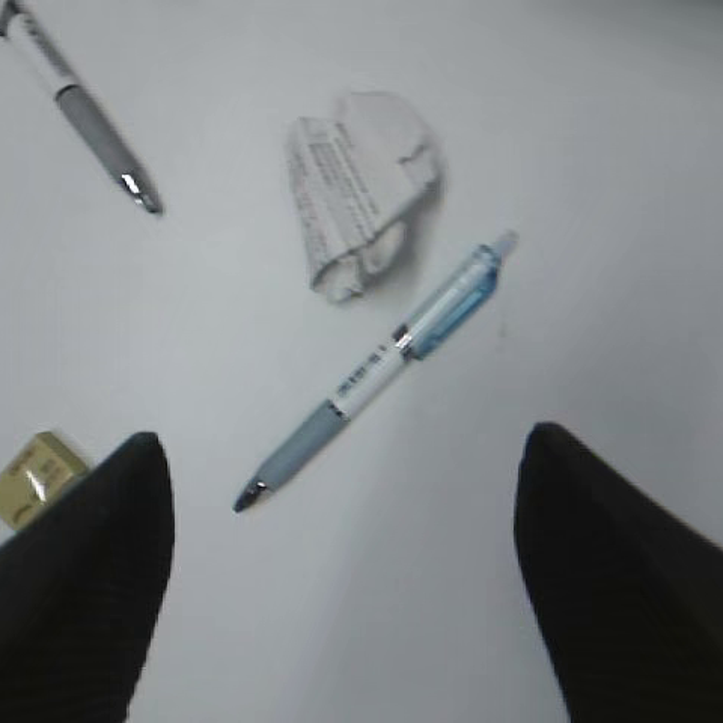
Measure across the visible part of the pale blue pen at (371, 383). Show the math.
True size ≈ 14.2 cm
Edge pixels: (242, 511), (515, 241)
Apparent size = √((515 - 242)² + (511 - 241)²) = 384 px
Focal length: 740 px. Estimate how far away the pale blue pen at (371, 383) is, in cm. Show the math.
Distance from the camera = focal length × true size / apparent size = 740 × 14.2 / 384 = 27.4 cm
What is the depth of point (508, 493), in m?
0.275
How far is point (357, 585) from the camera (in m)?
0.278
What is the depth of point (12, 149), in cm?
28.0
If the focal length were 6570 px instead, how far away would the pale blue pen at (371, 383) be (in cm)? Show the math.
Distance from the camera = focal length × true size / apparent size = 6570 × 14.2 / 384 = 243.0 cm
